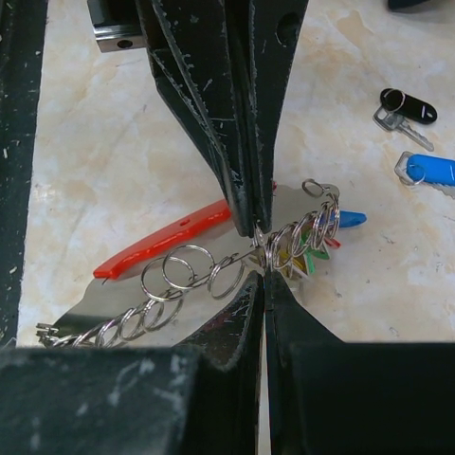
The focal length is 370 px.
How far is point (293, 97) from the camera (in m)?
0.284
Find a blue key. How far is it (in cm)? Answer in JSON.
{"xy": [431, 170], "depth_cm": 27.4}
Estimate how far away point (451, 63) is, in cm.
32.1
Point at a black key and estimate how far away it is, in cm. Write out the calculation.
Position in the image: (397, 101)
Endpoints: (380, 95), (436, 116)
Apparent size = √((436 - 380)² + (116 - 95)²) = 60 px
Real size ≈ 4.8 cm
Depth = focal length · real size / apparent size = 370 · 4.8 / 60 = 29.6 cm
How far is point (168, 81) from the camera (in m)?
0.154
